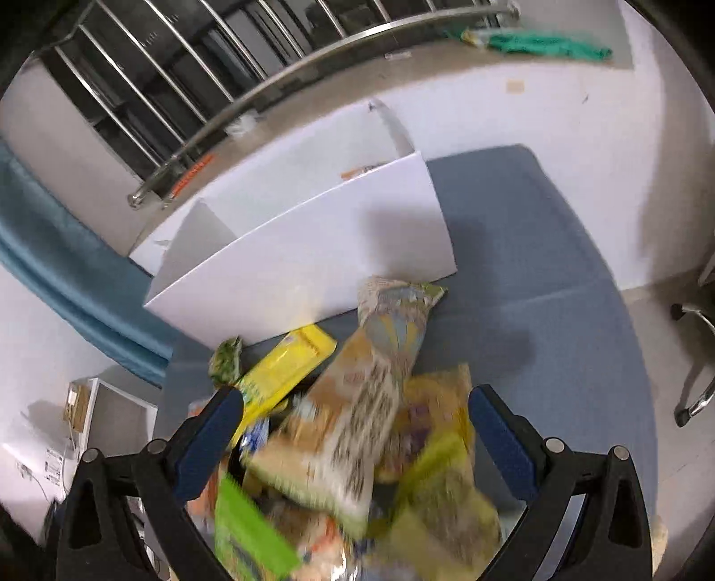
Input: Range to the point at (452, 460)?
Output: Around 12.4cm.
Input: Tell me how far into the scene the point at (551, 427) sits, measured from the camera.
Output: Around 13.1cm.
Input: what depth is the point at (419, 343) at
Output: Around 17.7cm.
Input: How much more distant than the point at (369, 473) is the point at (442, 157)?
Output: Around 21.8cm.
